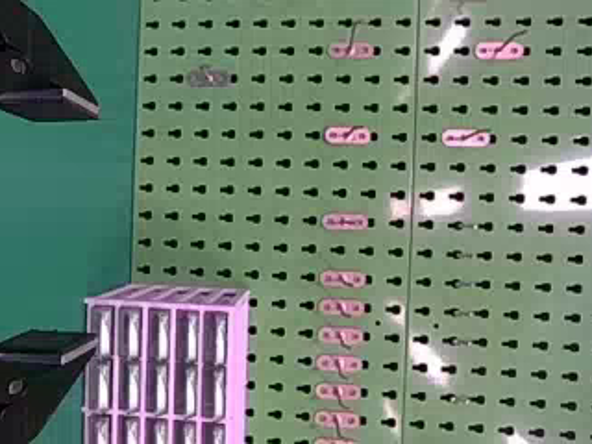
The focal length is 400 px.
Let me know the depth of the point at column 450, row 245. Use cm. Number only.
70

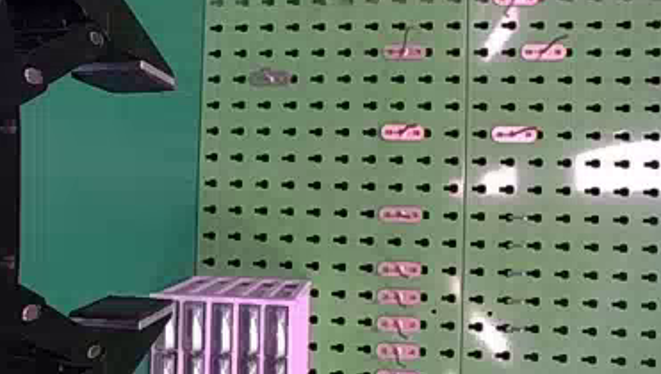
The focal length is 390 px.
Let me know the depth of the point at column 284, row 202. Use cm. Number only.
72

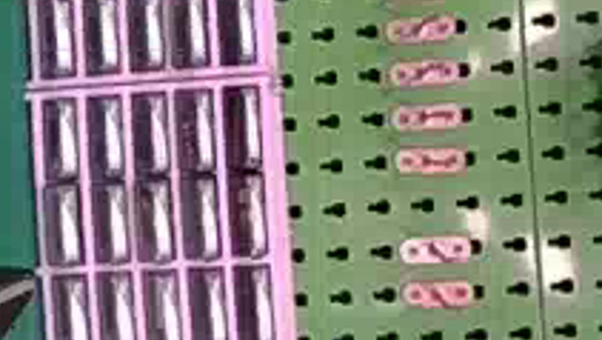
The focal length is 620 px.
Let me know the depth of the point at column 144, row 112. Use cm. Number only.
56

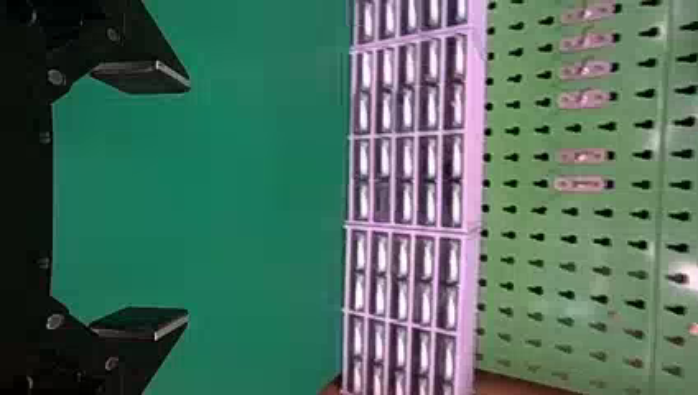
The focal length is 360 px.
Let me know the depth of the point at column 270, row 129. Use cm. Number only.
50

